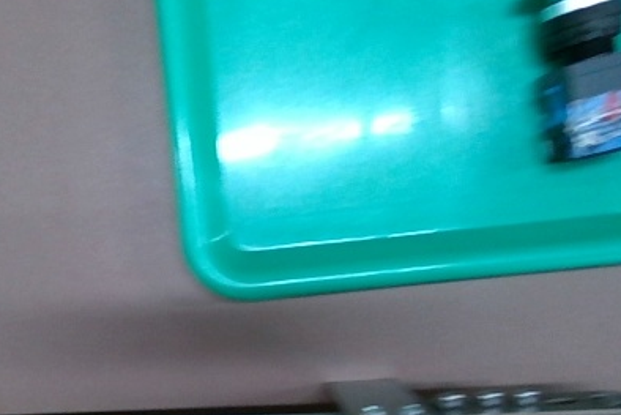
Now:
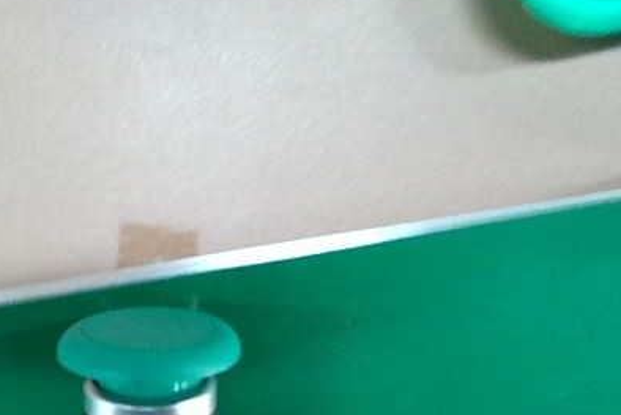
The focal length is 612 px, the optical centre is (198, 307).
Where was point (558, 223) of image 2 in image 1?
out of view
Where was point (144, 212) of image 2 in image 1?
out of view
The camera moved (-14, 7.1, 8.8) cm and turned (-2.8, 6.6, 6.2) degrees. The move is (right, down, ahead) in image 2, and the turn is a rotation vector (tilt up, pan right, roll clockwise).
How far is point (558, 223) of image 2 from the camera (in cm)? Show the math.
Same point in image 1: out of view, so can't triangulate
Depth by eye ≈ 15.7 cm
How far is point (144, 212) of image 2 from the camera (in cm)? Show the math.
Same point in image 1: out of view, so can't triangulate
Depth by eye ≈ 22.2 cm
